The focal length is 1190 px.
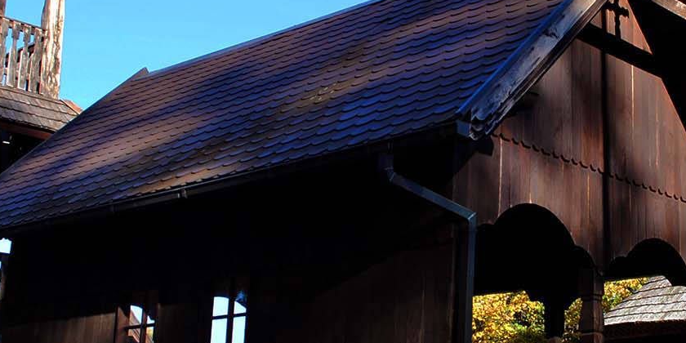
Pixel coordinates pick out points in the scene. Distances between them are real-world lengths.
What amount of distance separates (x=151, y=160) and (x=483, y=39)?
405 centimetres

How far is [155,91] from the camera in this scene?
1657 centimetres

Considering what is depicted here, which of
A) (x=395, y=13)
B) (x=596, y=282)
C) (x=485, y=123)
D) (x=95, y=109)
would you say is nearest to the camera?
(x=485, y=123)

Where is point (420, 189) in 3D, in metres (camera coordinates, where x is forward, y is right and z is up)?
(9.39, 0.61, -0.14)

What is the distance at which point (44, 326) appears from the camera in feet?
47.5

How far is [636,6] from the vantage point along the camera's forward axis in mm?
12036

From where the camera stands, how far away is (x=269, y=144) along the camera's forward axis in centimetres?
1103

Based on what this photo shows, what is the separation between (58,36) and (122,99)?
3.94m

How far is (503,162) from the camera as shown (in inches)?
397

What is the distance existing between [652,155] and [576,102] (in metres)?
1.46

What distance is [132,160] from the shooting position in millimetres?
13302

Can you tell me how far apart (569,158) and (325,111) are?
2294 mm

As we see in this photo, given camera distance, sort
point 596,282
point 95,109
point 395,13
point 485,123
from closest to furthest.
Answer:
1. point 485,123
2. point 596,282
3. point 395,13
4. point 95,109

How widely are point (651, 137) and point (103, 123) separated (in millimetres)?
7540

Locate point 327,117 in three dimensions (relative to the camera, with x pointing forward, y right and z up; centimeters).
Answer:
(1089, -14, 49)

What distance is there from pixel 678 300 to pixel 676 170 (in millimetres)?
8944

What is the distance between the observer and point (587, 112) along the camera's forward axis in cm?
1122

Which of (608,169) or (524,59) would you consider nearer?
(524,59)

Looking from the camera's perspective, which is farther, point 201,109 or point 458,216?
point 201,109

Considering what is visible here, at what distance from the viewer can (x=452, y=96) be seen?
951cm

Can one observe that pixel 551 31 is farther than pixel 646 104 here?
No

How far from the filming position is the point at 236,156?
1128cm

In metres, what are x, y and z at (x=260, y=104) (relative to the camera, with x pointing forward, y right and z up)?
(12.64, -0.84, 0.71)
